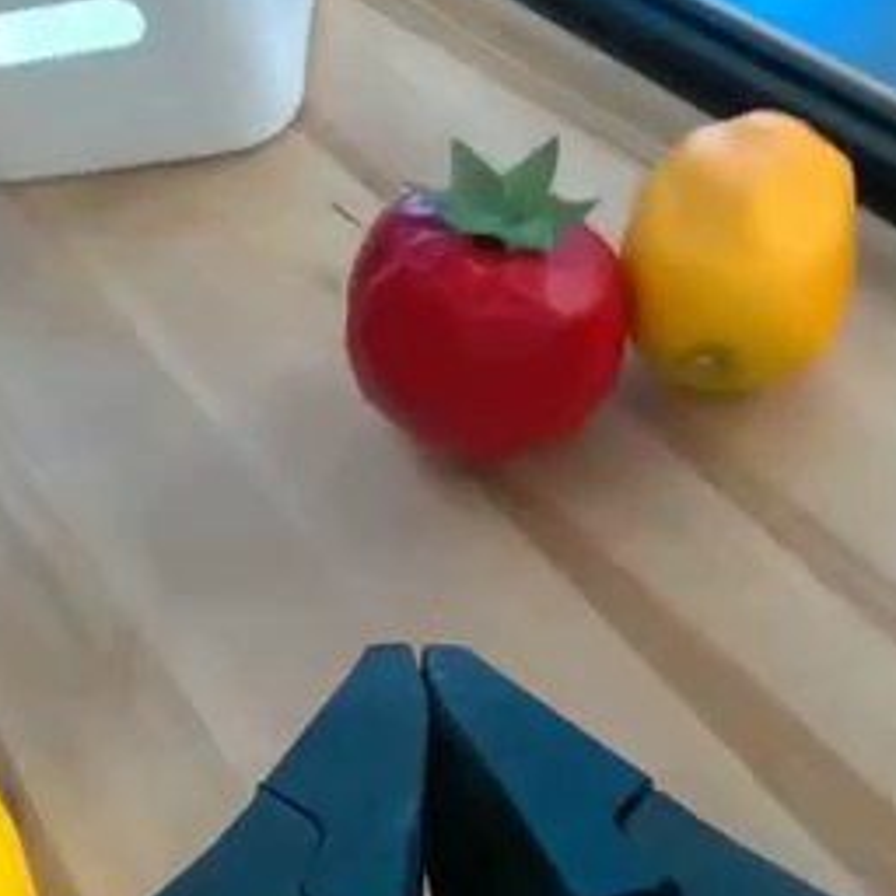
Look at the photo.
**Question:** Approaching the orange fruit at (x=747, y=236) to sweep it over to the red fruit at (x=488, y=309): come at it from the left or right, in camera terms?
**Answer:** right

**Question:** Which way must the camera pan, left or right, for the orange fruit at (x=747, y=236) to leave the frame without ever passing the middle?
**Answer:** left

